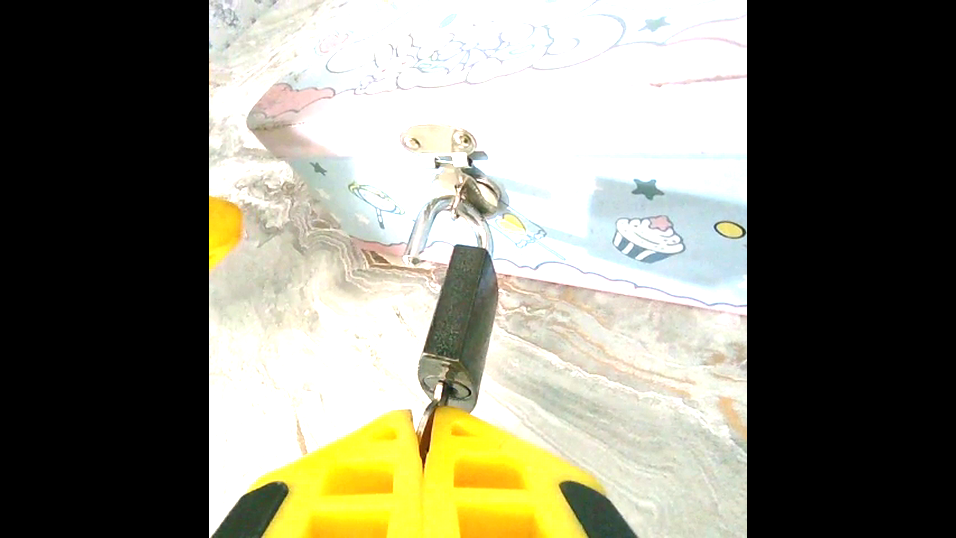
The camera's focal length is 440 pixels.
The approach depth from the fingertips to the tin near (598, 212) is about 1.4 inches.
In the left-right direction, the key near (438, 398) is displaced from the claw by 0.1 inches to the right.
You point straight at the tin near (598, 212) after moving 1.7 inches to the right and 1.5 inches up.
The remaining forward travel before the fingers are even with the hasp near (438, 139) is 1.9 inches.
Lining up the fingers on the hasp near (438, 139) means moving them 0.2 inches to the right and 2.1 inches up.
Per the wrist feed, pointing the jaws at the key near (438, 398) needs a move up.
